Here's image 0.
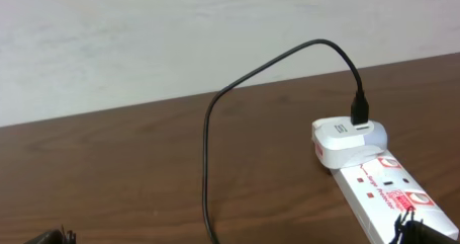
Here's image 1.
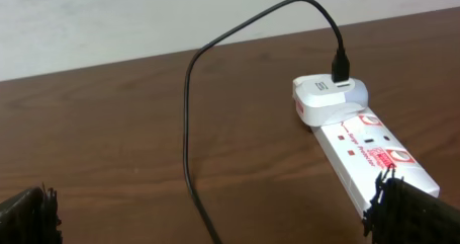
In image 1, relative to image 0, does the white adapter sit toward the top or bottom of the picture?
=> top
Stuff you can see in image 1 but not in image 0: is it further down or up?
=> down
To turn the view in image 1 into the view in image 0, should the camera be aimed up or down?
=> up
